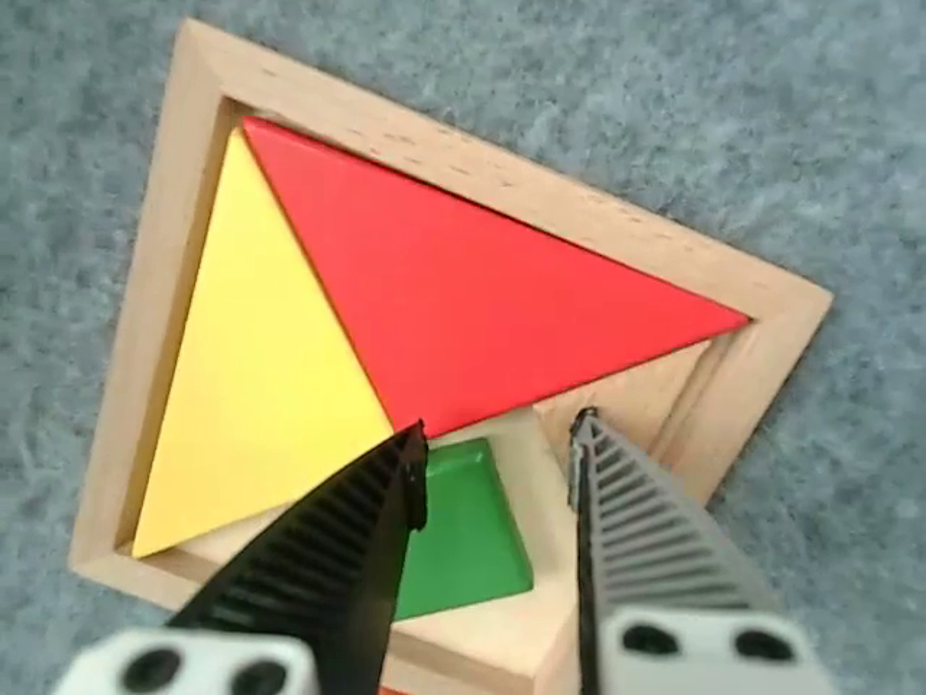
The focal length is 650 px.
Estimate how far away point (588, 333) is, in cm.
11.9
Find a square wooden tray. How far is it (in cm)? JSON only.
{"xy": [754, 312], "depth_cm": 11.6}
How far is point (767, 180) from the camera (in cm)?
11.7
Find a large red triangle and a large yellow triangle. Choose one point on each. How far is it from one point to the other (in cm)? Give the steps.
Large red triangle: at (478, 306), depth ≈ 11.9 cm
Large yellow triangle: at (261, 377), depth ≈ 12.8 cm
Offset across the image ≈ 4.4 cm
Depth offset = 12.8 - 11.9 = 0.9 cm
Total distance = √(offset across the image² + depth offset²) = √(4.4² + 0.9²) = 4.5 cm
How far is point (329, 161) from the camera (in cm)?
11.3
